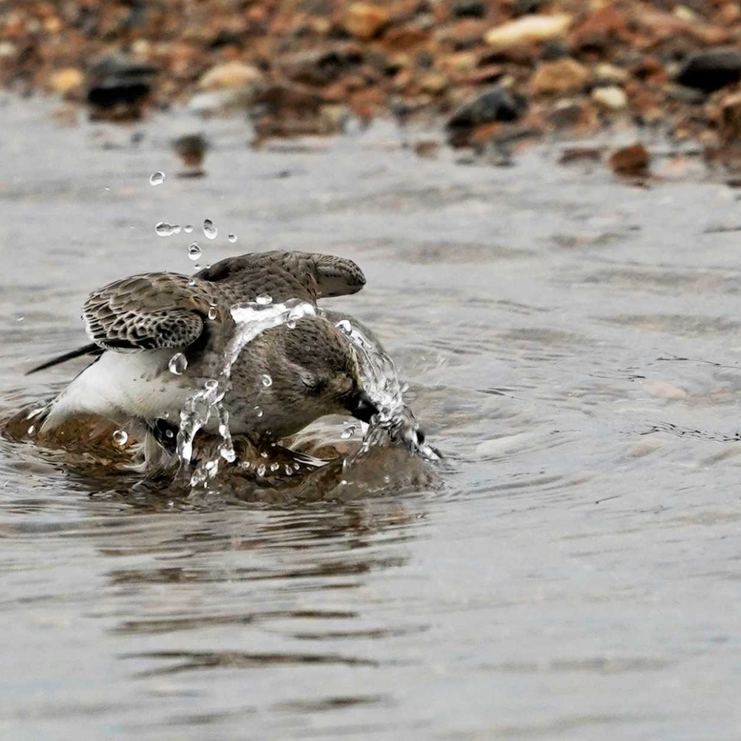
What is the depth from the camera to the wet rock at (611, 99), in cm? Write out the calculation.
Edge pixels: (591, 97), (627, 97)
Real span across the line of sight: about 24.6 cm
Apparent span = 627 - 591 = 36 px
Focal length: about 1960 px
Distance from the camera = focal length * real span / apparent span = 1960 * 24.6 / 36 = 1339.3 cm
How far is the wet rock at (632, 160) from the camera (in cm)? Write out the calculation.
Edge pixels: (608, 161), (650, 161)
Real span across the line of sight: about 26.0 cm
Apparent span = 650 - 608 = 42 px
Distance from the camera = focal length * real span / apparent span = 1960 * 26.0 / 42 = 1213.3 cm
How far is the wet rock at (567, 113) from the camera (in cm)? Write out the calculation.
Edge pixels: (544, 119), (594, 113)
Real span across the line of sight: about 33.3 cm
Apparent span = sqrt((594 - 544)^2 + (119 - 113)^2) = 50 px
Distance from the camera = focal length * real span / apparent span = 1960 * 33.3 / 50 = 1305.4 cm
